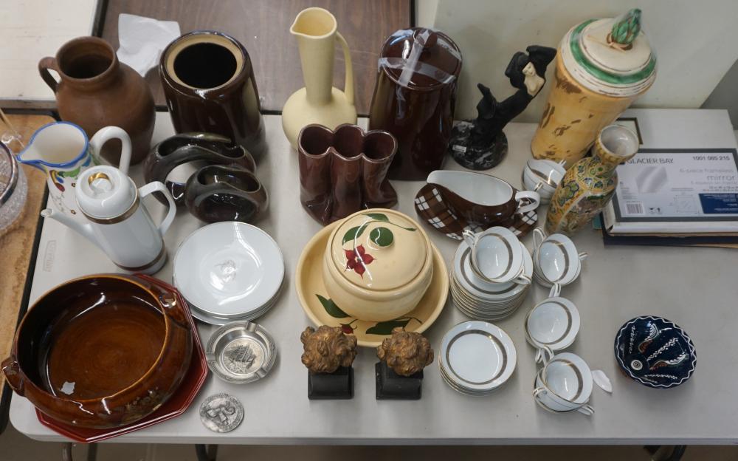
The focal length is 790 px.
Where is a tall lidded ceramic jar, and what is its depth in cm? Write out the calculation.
Position in the image: (592, 84)
Edges: (547, 158), (640, 10)
Size in pixels = sqrt((640 - 547)^2 + (158 - 10)^2) = 175 px
Real size ≈ 28.4 cm
Distance = focal length * real size / size in pixels = 790 * 28.4 / 175 = 128.2 cm
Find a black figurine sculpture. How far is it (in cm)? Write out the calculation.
Position in the image: (497, 114)
Edges: (462, 165), (546, 46)
Size in pixels = sqrt((546 - 462)^2 + (165 - 46)^2) = 146 px
Real size ≈ 25.1 cm
Distance = focal length * real size / size in pixels = 790 * 25.1 / 146 = 135.8 cm
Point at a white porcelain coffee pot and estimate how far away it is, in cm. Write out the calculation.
Position in the image: (119, 219)
Edges: (78, 180), (165, 260)
Size in pixels = sqrt((165 - 78)^2 + (260 - 180)^2) = 118 px
Real size ≈ 18.1 cm
Distance = focal length * real size / size in pixels = 790 * 18.1 / 118 = 121.2 cm
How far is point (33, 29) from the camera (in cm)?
160.2
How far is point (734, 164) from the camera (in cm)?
145.3
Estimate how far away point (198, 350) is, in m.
1.26
